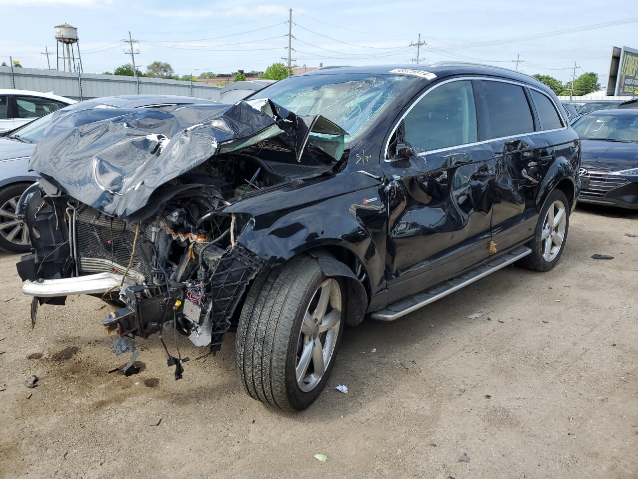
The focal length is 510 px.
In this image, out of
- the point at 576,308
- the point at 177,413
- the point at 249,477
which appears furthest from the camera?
the point at 576,308

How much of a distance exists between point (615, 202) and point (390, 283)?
6340 millimetres

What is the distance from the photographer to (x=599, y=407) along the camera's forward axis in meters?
3.03

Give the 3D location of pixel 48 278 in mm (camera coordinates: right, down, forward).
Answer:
(-1761, 252, 3303)

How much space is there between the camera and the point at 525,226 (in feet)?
15.5

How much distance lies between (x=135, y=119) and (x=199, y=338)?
166 centimetres

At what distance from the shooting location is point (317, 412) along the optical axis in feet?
9.64

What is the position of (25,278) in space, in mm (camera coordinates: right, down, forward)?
(-1900, 250, 3283)

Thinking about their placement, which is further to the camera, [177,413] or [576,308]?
[576,308]

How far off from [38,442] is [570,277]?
16.1 feet

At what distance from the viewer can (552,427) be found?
2.83 m

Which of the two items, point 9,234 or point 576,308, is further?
point 9,234

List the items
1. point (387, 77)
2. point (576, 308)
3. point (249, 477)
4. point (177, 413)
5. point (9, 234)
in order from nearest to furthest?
point (249, 477)
point (177, 413)
point (387, 77)
point (576, 308)
point (9, 234)

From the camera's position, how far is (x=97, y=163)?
296 centimetres

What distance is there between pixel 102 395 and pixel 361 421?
5.09 feet

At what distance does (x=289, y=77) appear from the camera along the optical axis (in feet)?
14.8

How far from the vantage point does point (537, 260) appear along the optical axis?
5203 millimetres

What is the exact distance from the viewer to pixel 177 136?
9.27 ft

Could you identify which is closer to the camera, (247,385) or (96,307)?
(247,385)

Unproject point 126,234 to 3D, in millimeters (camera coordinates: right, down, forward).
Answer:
(-1143, -28, 3008)

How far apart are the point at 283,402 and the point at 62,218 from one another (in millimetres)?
1922

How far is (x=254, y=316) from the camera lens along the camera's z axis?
2.64 metres

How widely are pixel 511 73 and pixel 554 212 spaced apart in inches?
61.2
